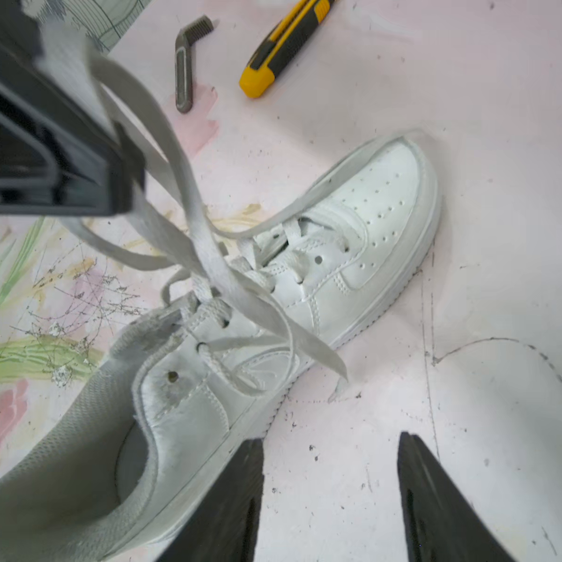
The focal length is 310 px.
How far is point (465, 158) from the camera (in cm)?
22.2
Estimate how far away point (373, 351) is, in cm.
20.5
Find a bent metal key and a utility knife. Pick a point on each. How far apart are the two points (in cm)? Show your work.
Bent metal key: at (186, 62), depth ≈ 36.7 cm
Utility knife: at (282, 48), depth ≈ 30.3 cm
Difference across the image ≈ 12.4 cm
Depth difference = 36.7 - 30.3 = 6.4 cm
Distance = sqrt(difference across the image^2 + depth difference^2) = sqrt(12.4^2 + 6.4^2) = 14.0 cm
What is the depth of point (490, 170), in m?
0.213
